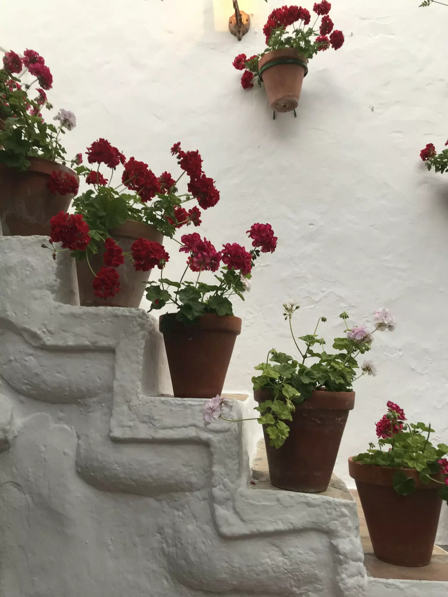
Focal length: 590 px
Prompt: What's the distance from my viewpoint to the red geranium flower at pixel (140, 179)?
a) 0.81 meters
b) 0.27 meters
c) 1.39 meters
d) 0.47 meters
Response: c

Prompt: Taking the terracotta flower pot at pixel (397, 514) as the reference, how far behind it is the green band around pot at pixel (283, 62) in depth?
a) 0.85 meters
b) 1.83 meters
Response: a

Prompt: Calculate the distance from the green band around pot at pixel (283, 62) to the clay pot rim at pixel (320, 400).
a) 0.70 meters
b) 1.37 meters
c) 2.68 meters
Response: b

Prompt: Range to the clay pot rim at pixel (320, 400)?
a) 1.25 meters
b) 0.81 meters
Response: a

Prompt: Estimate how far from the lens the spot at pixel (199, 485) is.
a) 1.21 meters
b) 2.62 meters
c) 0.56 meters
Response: a

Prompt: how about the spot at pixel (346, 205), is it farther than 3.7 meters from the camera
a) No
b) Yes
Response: a

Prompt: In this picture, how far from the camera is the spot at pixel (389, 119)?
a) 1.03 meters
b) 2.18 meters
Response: b

